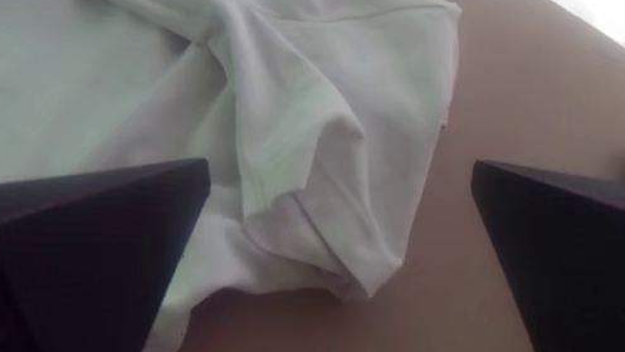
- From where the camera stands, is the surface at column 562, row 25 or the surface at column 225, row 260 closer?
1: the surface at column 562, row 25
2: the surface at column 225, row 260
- 2
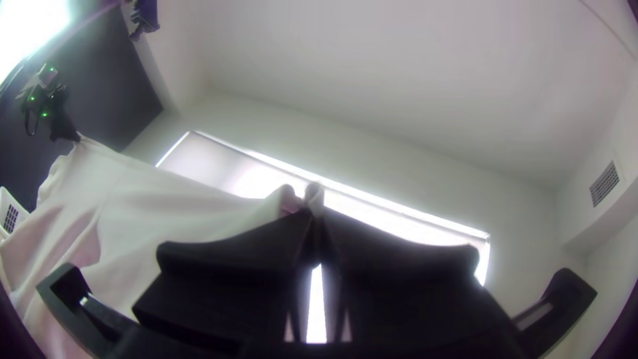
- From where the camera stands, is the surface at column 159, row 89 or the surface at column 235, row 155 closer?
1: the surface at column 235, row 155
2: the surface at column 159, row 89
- 1
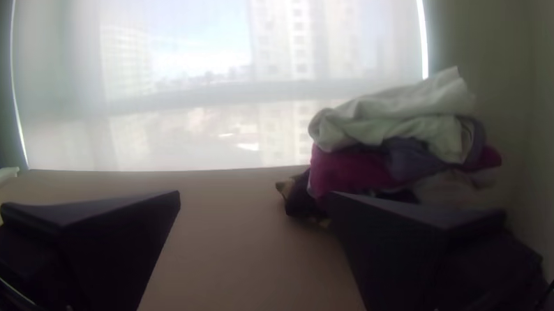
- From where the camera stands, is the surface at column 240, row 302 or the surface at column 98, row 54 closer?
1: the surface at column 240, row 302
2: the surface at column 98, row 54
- 1
